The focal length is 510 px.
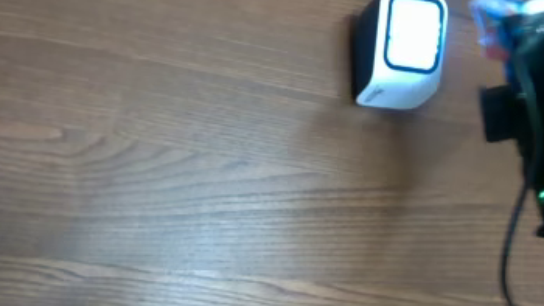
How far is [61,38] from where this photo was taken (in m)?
0.507

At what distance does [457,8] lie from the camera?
68.4 centimetres

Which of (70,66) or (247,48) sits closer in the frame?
(70,66)

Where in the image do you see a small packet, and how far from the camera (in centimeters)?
[493,3], 42.6 centimeters

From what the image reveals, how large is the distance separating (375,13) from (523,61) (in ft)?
0.702

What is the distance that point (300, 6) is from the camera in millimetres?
610

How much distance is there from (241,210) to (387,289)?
0.193 metres

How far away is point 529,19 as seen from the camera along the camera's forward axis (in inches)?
14.55

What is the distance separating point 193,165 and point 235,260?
0.106m

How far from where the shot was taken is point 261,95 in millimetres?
567

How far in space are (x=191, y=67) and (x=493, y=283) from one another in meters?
0.450

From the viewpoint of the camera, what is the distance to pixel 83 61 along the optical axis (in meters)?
0.509

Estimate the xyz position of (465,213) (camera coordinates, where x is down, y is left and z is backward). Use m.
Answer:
(0.077, -0.245, -0.626)

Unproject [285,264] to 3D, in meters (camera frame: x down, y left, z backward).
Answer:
(0.119, -0.014, -0.532)

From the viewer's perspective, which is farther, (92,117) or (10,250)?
(92,117)

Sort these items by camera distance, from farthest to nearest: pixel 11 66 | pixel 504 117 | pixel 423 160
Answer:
pixel 423 160 → pixel 11 66 → pixel 504 117

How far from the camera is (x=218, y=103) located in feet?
1.795

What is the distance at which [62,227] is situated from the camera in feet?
1.536
